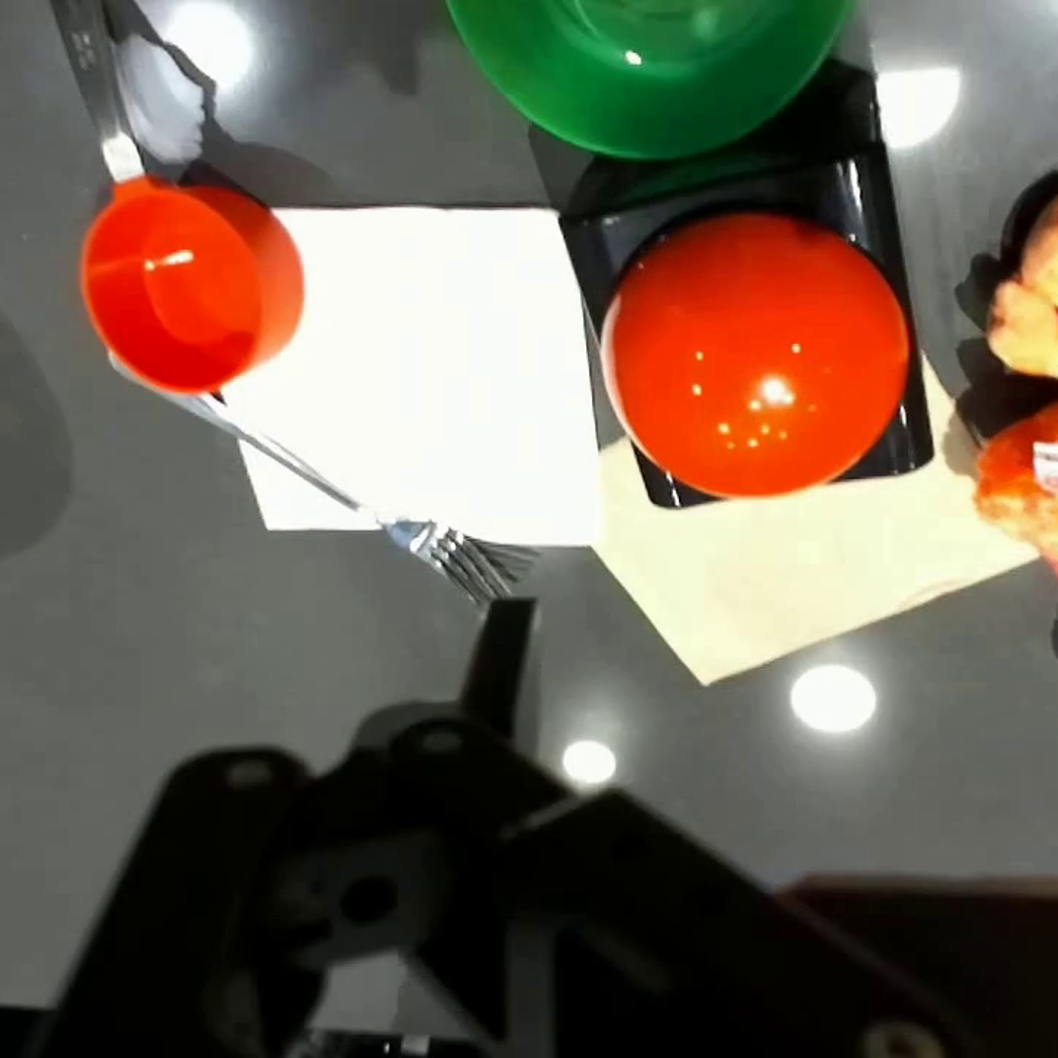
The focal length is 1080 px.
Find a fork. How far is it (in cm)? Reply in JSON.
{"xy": [457, 559], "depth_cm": 49.7}
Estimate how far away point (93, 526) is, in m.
0.522
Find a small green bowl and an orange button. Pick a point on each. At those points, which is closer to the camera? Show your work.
Small green bowl: at (647, 88), depth ≈ 34.4 cm
Orange button: at (757, 354), depth ≈ 29.3 cm
Compare the depths: 29.3 < 34.4
Answer: orange button
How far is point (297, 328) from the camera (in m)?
0.422
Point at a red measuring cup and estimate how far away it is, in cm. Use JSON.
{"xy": [193, 288], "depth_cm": 41.9}
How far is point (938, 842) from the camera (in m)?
0.566
